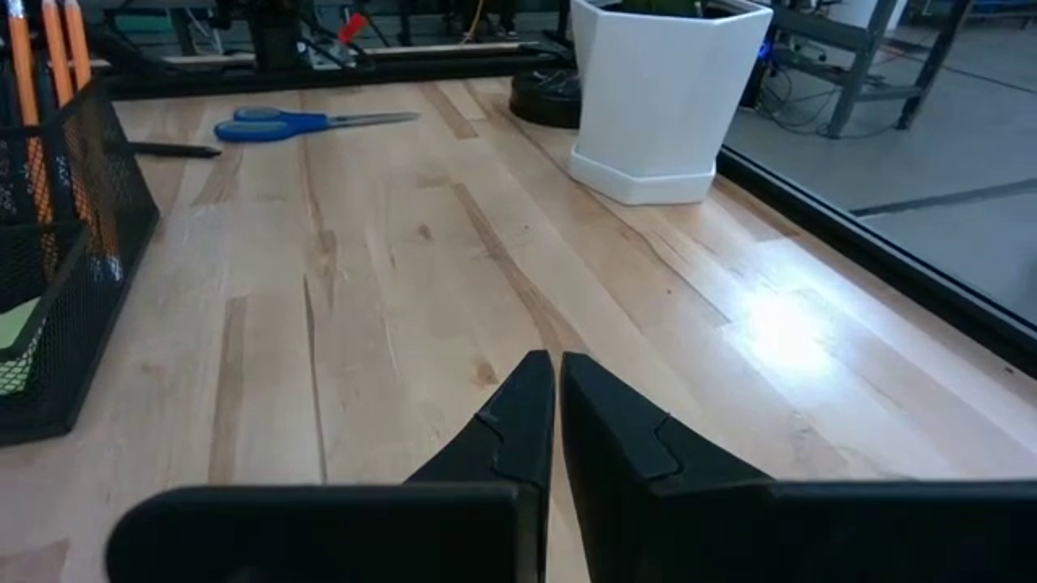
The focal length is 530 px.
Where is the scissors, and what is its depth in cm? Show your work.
Location: (261, 123)
Endpoints: (217, 124), (381, 124)
Span in the image = 381 - 217 = 164 px
Physical span ~ 15.3 cm
Distance = focal length * physical span / span in the image = 530 * 15.3 / 164 = 49.4 cm
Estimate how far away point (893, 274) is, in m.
0.34
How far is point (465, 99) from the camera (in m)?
0.61
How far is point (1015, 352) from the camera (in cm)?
28.1
